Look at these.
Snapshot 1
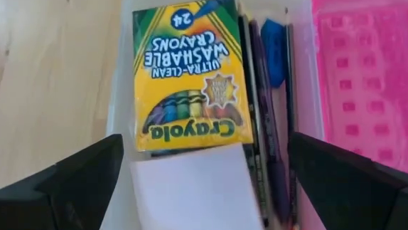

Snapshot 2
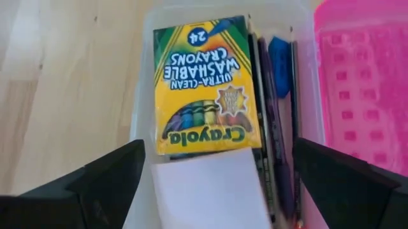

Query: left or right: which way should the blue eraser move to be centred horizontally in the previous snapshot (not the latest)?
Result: left
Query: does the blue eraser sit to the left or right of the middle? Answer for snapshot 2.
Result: right
